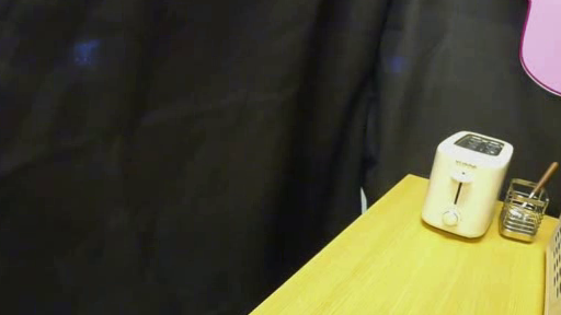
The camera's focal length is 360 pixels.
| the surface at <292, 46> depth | 63 cm |
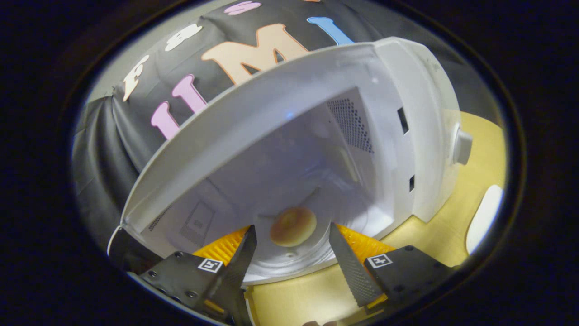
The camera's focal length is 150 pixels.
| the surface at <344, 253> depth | 9 cm |
